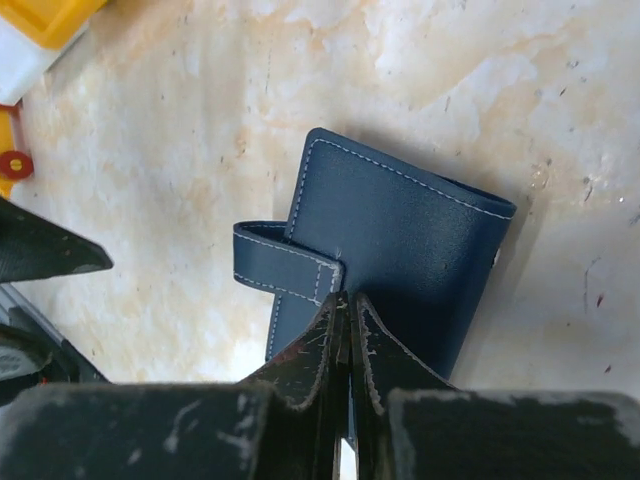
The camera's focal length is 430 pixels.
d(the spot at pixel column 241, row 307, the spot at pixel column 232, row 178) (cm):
6
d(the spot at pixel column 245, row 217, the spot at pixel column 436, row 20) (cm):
12
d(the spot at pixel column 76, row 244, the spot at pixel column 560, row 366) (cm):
19
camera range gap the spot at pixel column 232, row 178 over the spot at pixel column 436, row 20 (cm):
8
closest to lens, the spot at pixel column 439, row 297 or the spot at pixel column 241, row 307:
spot at pixel column 439, row 297
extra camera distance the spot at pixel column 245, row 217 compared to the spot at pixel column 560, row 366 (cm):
9
